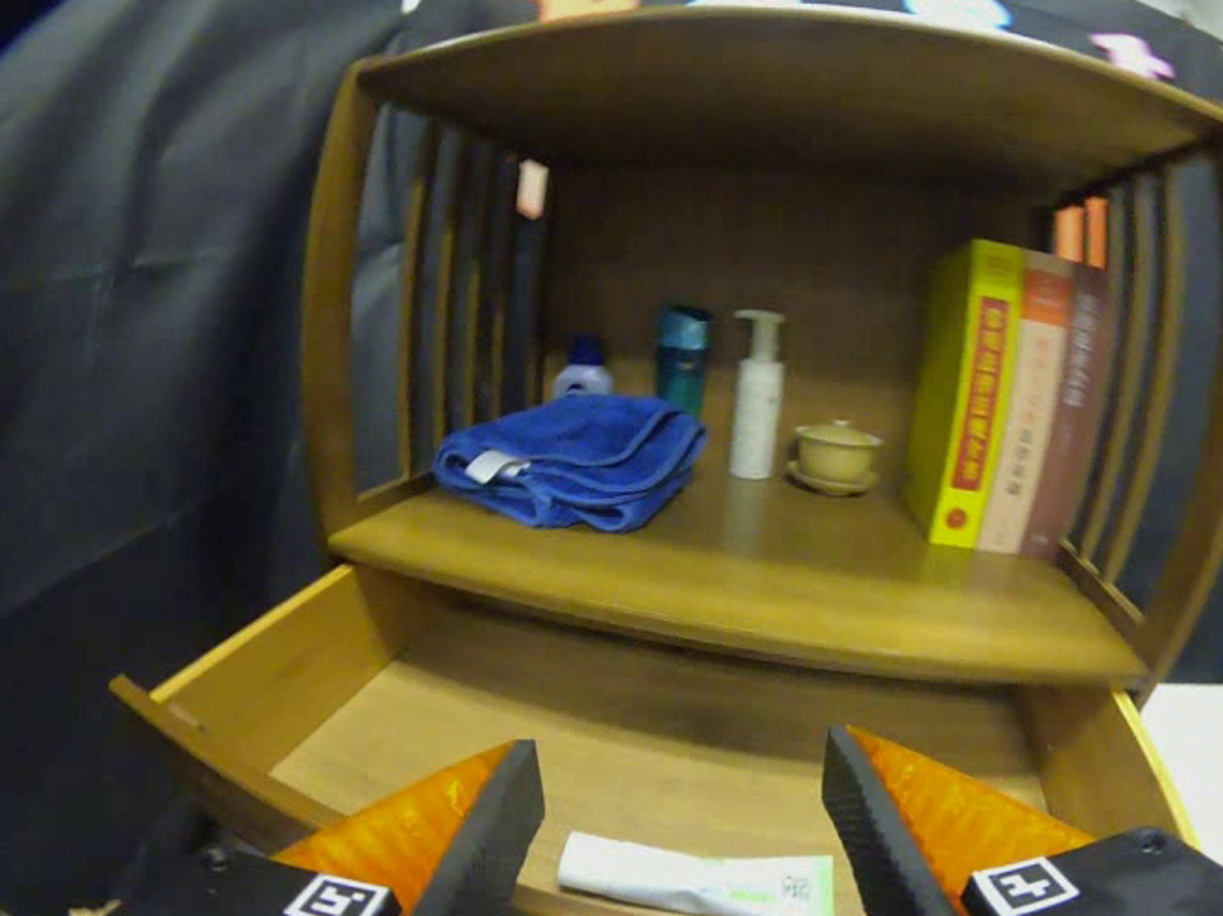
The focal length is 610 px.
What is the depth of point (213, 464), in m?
0.701
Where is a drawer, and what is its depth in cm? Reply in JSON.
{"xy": [388, 676], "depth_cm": 41.8}
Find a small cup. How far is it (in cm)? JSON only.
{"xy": [832, 445], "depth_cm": 59.4}
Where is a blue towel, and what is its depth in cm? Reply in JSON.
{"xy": [584, 455], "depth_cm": 46.8}
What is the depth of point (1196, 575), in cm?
26.3
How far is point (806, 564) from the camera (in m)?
0.433
